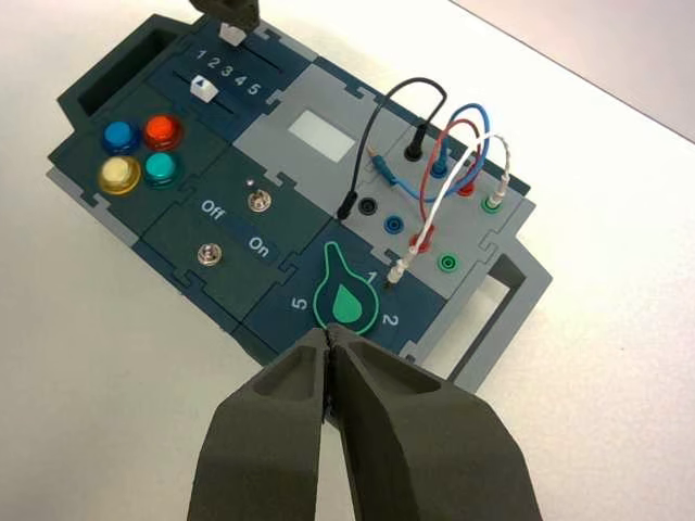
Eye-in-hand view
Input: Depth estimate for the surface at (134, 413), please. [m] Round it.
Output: ~0.36 m
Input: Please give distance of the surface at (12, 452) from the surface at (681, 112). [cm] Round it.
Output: ~66 cm
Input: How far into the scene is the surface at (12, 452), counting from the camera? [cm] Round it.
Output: ~34 cm
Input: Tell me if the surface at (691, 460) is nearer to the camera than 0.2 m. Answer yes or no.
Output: no
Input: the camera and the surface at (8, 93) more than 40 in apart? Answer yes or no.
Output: no
